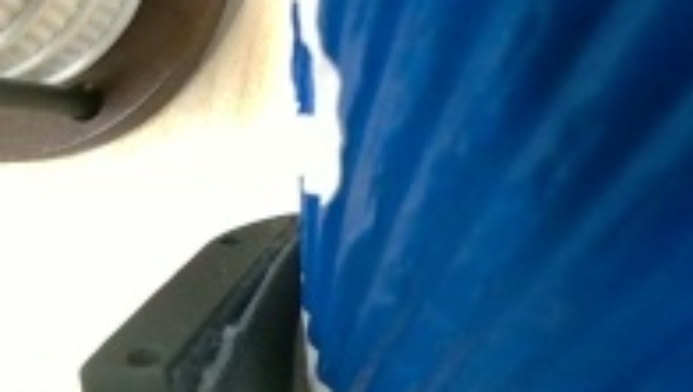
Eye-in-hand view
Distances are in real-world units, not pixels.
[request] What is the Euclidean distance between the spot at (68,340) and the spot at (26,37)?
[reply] 3.1 in
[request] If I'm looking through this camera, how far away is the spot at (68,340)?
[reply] 7.9 in
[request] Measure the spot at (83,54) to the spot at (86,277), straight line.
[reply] 2.1 in
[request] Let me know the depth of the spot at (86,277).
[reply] 7.9 in
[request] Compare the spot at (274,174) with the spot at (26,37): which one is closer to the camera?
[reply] the spot at (26,37)
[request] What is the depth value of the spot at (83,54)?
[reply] 7.0 in
